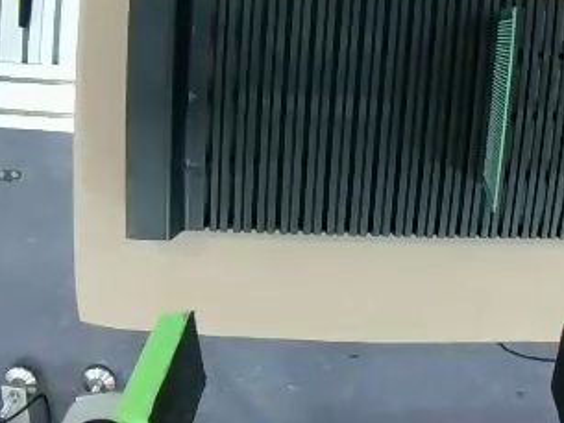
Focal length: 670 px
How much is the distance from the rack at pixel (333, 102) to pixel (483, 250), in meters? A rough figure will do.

approx. 0.16 meters

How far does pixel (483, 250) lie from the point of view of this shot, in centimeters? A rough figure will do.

approx. 48 centimeters

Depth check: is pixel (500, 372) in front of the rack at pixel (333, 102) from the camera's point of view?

no

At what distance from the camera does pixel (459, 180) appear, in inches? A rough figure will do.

approx. 17 inches

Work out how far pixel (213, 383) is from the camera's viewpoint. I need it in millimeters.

approx. 1505 millimeters

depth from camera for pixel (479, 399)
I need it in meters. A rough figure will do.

approx. 1.56 meters

